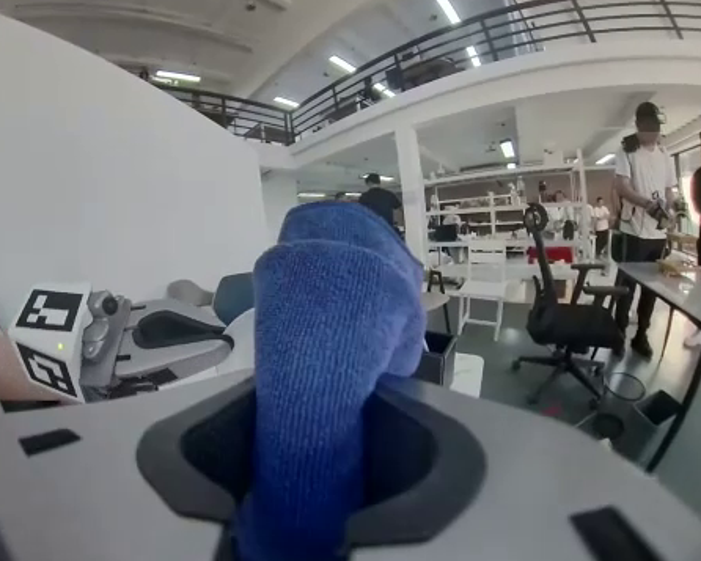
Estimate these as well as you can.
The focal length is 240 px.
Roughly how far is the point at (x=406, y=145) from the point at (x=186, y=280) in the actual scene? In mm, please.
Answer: Around 2964 mm.
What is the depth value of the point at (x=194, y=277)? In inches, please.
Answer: The camera is 69.6 in from the point at (x=194, y=277).
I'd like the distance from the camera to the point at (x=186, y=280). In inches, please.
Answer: About 67.1 in.
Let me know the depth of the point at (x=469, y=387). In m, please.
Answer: Somewhere near 0.474 m.
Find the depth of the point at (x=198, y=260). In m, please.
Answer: The depth is 1.785 m.
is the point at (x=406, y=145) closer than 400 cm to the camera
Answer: yes
